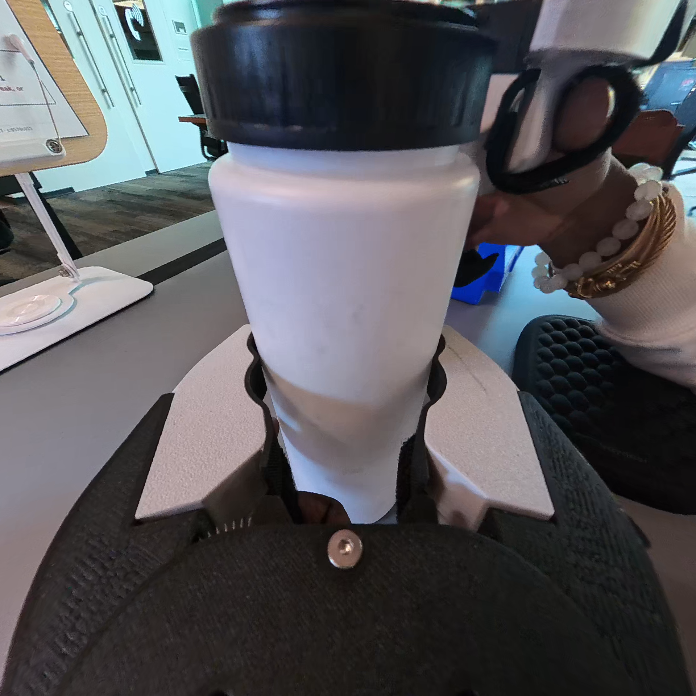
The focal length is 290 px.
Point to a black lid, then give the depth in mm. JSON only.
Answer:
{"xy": [339, 75], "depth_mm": 45}

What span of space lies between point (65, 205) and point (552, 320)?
453.4 cm

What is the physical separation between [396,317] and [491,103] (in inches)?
4.63

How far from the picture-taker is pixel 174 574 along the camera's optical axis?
47 mm

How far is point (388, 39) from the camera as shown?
0.143 feet

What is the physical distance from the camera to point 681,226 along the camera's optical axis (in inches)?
6.13

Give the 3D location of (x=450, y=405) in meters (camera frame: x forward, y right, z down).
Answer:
(0.083, 0.029, 0.016)

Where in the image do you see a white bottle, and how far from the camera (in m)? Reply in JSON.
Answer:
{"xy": [339, 263], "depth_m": 0.063}

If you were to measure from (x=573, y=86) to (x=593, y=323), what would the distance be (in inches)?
11.25

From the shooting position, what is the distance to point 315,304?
2.76 inches

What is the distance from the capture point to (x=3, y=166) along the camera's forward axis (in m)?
0.271

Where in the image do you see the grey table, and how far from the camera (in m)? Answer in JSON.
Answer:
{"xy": [94, 395], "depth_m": 0.257}

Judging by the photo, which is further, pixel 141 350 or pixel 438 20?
pixel 141 350

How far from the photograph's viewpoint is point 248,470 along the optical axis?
67mm

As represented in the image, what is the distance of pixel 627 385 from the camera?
0.231 meters

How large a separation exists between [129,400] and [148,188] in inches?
178.41

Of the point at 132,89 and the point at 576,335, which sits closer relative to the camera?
the point at 576,335

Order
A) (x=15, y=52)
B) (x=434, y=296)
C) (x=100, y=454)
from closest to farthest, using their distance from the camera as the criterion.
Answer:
(x=434, y=296) → (x=100, y=454) → (x=15, y=52)

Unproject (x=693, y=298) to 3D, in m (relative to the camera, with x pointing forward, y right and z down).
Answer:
(0.168, 0.199, -0.029)

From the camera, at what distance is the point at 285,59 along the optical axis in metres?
0.045
